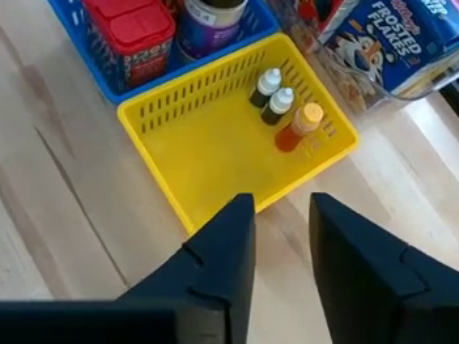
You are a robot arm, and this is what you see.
Operator: Seen from the wrist camera, is moving the blue tray at pixel column 259, row 25 toward the red can at pixel column 131, row 28 a move to the right or to the left? Return JSON.
Robot: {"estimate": "left"}
Operator: Ignoring left and right, is the yellow slatted plastic tray at pixel column 198, row 131 up or down from the blue tray at pixel column 259, row 25 in the picture? Return JSON.
Robot: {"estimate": "down"}
Operator: Is the gripper located right or left of the yellow slatted plastic tray at pixel column 198, row 131 in the camera view? Return JSON.
Robot: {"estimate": "right"}
Operator: Which way, up or down in the image, would the yellow slatted plastic tray at pixel column 198, row 131 have to slide to end up at the red can at pixel column 131, row 28? Return JSON.
Robot: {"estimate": "up"}
